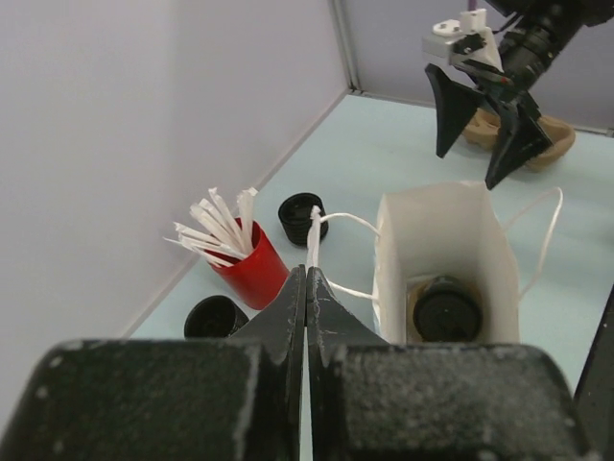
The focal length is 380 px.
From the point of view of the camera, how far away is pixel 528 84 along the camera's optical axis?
38.6cm

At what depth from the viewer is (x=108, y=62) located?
59.0 centimetres

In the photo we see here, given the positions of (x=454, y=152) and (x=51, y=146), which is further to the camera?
(x=454, y=152)

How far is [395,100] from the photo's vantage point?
1.00 metres

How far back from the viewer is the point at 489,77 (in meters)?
0.38

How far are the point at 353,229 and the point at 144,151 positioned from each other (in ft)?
1.39

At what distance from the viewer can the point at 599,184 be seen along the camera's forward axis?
2.179 ft

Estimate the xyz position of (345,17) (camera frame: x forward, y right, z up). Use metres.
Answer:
(0.955, 0.091, 0.553)

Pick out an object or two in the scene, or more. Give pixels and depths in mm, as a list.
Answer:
- takeout coffee (446, 311): 495 mm

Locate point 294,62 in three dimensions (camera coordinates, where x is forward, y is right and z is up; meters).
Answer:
(0.904, -0.040, 0.413)

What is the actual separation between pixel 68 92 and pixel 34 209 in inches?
7.41

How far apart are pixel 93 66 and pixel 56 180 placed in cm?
18.6

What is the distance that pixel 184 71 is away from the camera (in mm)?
694

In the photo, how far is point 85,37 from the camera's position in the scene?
1.824ft

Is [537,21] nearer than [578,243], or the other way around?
[537,21]

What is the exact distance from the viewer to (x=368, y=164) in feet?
2.83

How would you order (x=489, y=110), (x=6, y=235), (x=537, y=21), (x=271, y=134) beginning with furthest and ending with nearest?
(x=271, y=134), (x=6, y=235), (x=489, y=110), (x=537, y=21)

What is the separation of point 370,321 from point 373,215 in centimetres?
23.0
